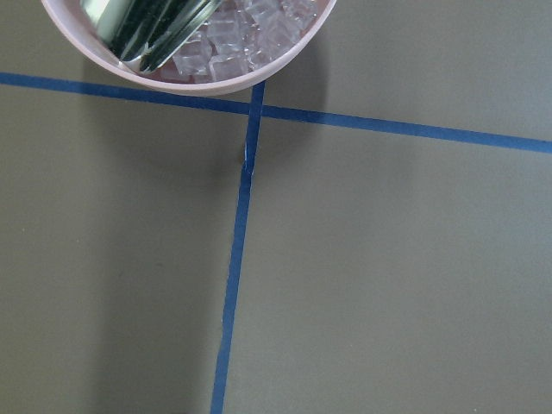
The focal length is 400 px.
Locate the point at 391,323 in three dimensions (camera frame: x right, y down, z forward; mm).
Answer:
(96, 99, 335)

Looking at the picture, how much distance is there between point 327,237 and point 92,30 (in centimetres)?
23.1

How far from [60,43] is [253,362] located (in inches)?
12.34

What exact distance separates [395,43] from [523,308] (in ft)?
0.818

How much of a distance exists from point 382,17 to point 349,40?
3.4cm

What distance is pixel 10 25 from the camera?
0.335m

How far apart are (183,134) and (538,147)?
11.88 inches

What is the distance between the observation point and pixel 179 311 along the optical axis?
0.333 m

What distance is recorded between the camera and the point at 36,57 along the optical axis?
335 millimetres

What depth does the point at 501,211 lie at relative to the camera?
13.28 inches

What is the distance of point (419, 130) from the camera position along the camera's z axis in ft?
1.105

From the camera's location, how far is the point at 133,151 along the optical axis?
1.096ft

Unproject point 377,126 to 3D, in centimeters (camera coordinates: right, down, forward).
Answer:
(8.4, -6.7, 33.6)

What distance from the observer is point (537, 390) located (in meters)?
0.335

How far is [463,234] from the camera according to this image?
1.104 ft

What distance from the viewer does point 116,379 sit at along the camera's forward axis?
0.331 m

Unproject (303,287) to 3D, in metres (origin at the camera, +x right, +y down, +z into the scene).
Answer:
(0.022, 0.069, 0.334)

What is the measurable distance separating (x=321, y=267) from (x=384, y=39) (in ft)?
0.658
